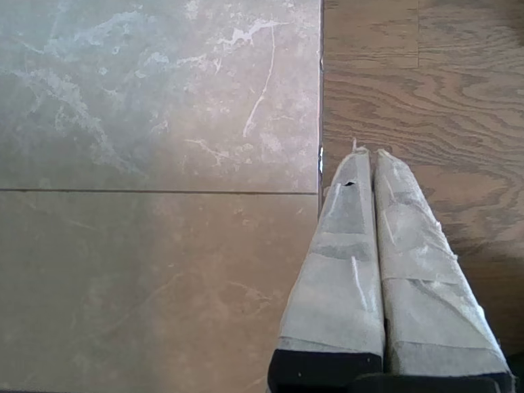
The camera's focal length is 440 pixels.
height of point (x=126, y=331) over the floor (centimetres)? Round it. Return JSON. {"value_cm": 0}
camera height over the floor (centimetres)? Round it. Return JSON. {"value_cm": 57}
